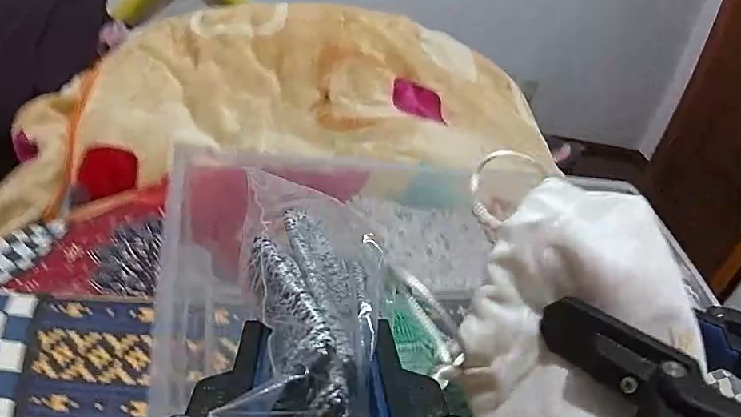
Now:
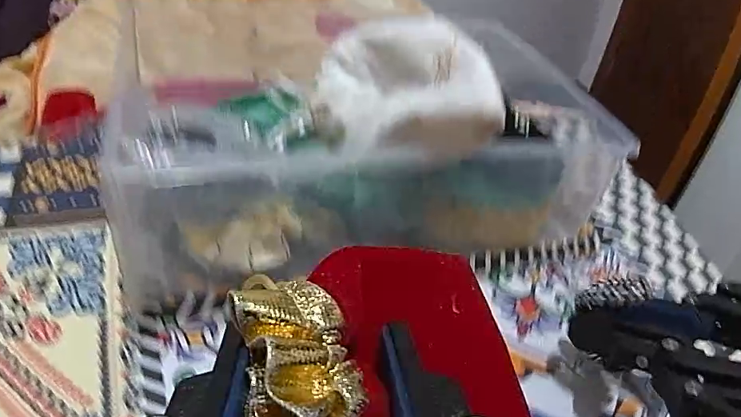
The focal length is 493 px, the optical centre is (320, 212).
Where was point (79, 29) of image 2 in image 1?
[129, 68]
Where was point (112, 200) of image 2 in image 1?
out of view
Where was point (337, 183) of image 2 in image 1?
out of view
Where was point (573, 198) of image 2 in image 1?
out of view
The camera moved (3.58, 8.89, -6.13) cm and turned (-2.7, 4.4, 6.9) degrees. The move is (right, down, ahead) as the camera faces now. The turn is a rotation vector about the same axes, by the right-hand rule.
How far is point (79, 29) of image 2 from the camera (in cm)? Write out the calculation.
Same point in image 1: (129, 68)
Lens distortion: too large to triangulate
Depth ≈ 66.9 cm
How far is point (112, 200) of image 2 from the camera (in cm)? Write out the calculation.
Same point in image 1: out of view, so can't triangulate
Depth ≈ 15.2 cm
